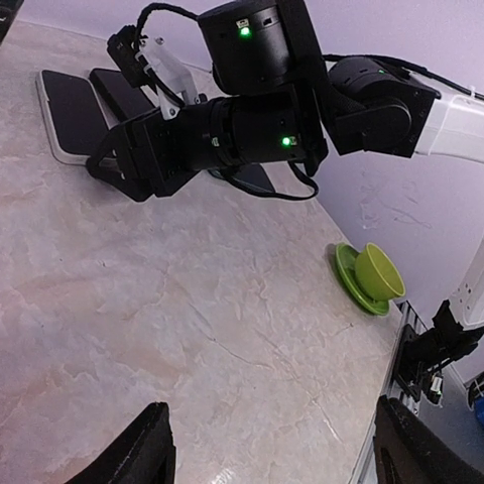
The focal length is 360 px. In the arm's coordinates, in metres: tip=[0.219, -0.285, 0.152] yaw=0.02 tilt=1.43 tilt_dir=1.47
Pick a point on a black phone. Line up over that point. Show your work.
Black phone: pixel (74, 116)
Where the gripper would land: (102, 481)
Gap right in the image ≈ -0.160 m
Gap up in the image ≈ 0.289 m
Image right, in the arm's axes = (cos(yaw), sin(yaw)) = (cos(0.02), sin(0.02)) = (1.000, 0.020)
Image up, in the arm's axes = (-sin(yaw), cos(yaw)) = (-0.020, 1.000)
Move = gap right · image right + gap up · image up = -0.160 · (1.000, 0.020) + 0.289 · (-0.020, 1.000) = (-0.166, 0.286) m
Goal = tip + move = (0.219, -0.285) + (-0.166, 0.286) = (0.053, 0.001) m
Length of the move = √((-0.166)² + 0.286²) = 0.331 m
Lined up before moving (within 0.02 m)? 0.331 ≥ 0.02, so no
